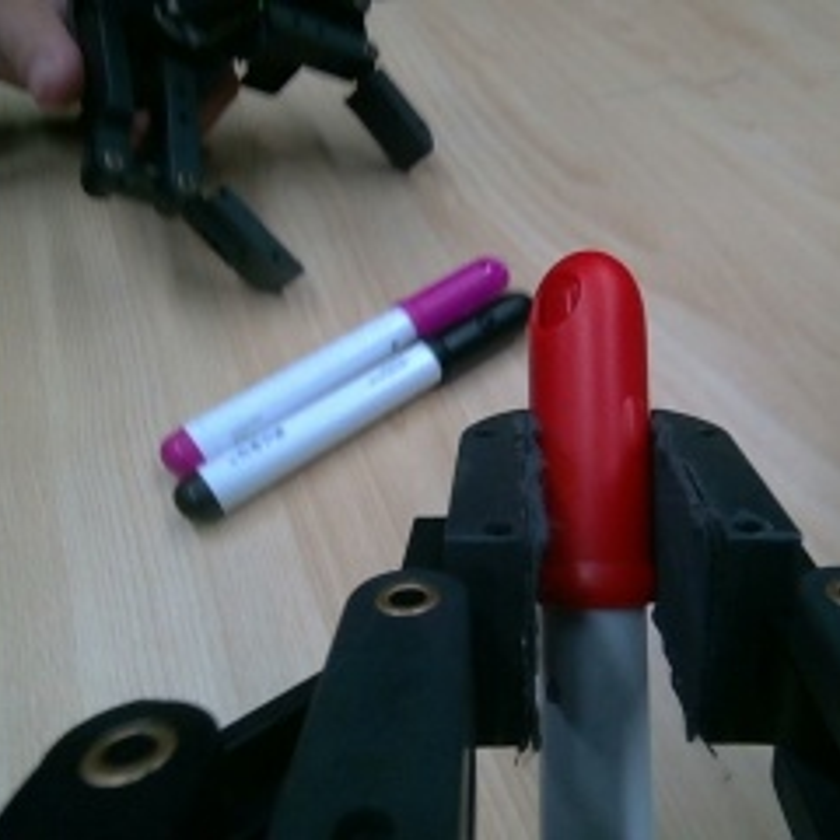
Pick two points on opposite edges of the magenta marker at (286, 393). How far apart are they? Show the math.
Real span ≈ 13.1 cm
Endpoints: (167, 461), (504, 269)
Span in pixels = √((504 - 167)² + (461 - 269)²) = 388 px
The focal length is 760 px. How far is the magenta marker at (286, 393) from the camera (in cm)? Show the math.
Depth = focal length · real span / span in pixels = 760 · 13.1 / 388 = 25.7 cm
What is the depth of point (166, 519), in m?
0.223
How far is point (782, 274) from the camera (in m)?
0.310
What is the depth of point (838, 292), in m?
0.306
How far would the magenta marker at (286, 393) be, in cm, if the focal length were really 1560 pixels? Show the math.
Depth = focal length · real span / span in pixels = 1560 · 13.1 / 388 = 52.7 cm
